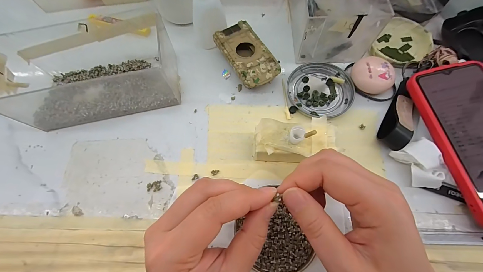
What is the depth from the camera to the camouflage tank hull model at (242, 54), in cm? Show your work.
Edge pixels: (229, 27), (267, 83)
True size parallel to the image plane ≈ 8.9 cm
Size in the image = √((267 - 229)² + (83 - 27)²) = 68 px
Focal length ≈ 210 px
Depth = focal length × true size / size in the image = 210 × 8.9 / 68 = 27.5 cm
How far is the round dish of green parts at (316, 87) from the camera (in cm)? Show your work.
Edge pixels: (286, 91), (355, 91)
True size parallel to the image plane ≈ 8.6 cm
Size in the image = 355 - 286 = 69 px
Depth = focal length × true size / size in the image = 210 × 8.6 / 69 = 26.2 cm
